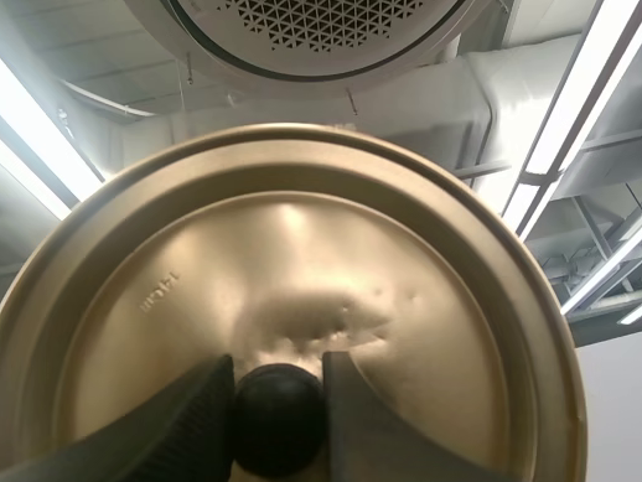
**nearer the camera? the spot at pixel [360, 53] or the spot at pixel [63, 159]**
The spot at pixel [360, 53] is closer to the camera.

**Please report the distance between the lens and the spot at pixel [170, 112].**
214cm from the camera.

**Distance of the spot at pixel [40, 146] from the lens?**
Estimated at 156cm.

**Which has the larger depth value, the spot at pixel [436, 82] or the spot at pixel [624, 366]?**
I'd go with the spot at pixel [436, 82].

**Tell me the distance from the viewpoint to the spot at pixel [527, 167].**
198cm.

